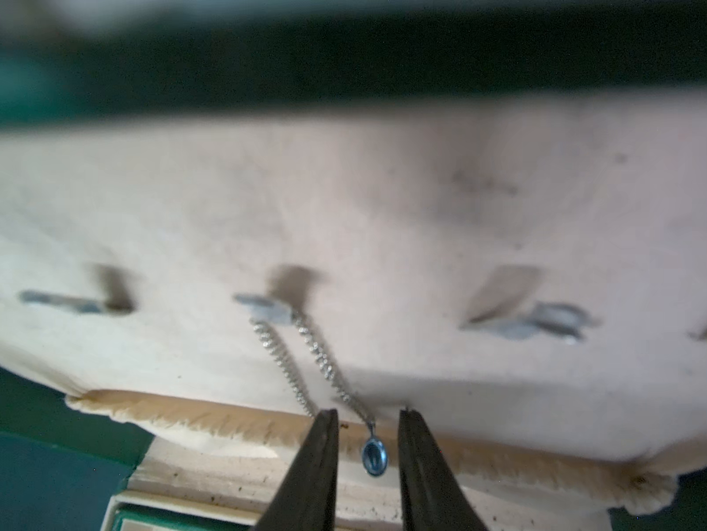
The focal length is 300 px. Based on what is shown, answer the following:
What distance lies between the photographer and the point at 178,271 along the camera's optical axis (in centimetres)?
6.6

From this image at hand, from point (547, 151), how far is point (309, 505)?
0.08 metres

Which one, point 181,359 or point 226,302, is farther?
point 181,359

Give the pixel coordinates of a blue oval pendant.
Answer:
(375,456)

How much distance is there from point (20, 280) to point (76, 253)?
0.03 metres

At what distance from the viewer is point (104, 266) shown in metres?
0.07

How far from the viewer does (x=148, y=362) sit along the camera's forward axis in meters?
0.11

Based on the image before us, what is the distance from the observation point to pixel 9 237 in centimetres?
6.4

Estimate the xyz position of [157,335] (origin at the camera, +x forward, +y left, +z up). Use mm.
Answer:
(90, 58, -19)

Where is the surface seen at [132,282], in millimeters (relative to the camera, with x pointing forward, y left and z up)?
(71, 51, -4)

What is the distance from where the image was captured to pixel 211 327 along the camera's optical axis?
3.24 inches

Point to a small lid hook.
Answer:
(265, 308)

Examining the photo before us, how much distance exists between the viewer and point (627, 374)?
2.67 inches

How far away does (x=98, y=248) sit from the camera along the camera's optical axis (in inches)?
2.51

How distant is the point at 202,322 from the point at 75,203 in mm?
37

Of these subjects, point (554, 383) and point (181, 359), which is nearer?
point (554, 383)

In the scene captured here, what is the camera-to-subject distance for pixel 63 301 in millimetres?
82

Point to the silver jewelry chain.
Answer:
(323, 363)

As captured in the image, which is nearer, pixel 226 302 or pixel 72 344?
pixel 226 302
